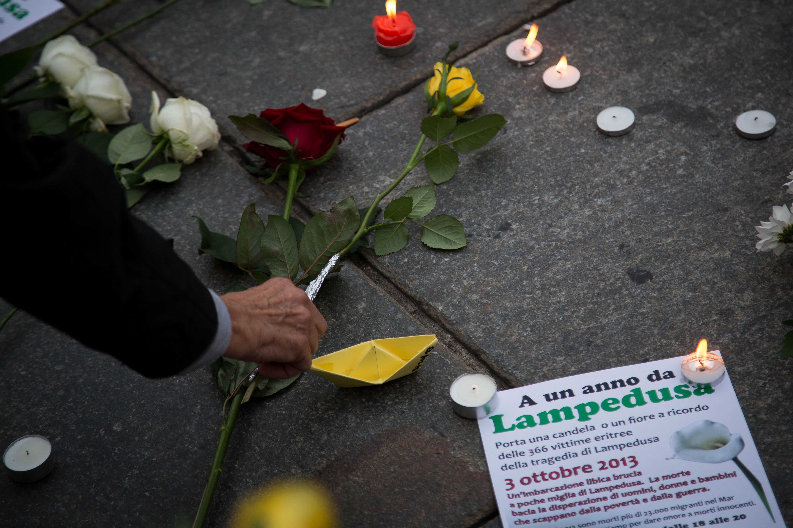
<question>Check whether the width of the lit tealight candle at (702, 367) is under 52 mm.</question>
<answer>Yes.</answer>
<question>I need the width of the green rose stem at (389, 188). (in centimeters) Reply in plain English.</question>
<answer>Edge to edge, the green rose stem at (389, 188) spans 0.6 cm.</answer>
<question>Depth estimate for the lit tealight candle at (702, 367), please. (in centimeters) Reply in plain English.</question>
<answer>In camera coordinates, the lit tealight candle at (702, 367) has a depth of 66.1 cm.</answer>
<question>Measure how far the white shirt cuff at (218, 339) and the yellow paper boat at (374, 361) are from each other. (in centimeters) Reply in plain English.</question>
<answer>The real-world distance between the white shirt cuff at (218, 339) and the yellow paper boat at (374, 361) is approximately 16.5 cm.</answer>
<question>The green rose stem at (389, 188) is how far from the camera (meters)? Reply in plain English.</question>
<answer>From where the picture was taken, the green rose stem at (389, 188) is about 0.781 m away.</answer>
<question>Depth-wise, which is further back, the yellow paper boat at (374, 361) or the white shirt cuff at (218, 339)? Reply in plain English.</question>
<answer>Of the two, the yellow paper boat at (374, 361) and the white shirt cuff at (218, 339), the farther is the yellow paper boat.</answer>
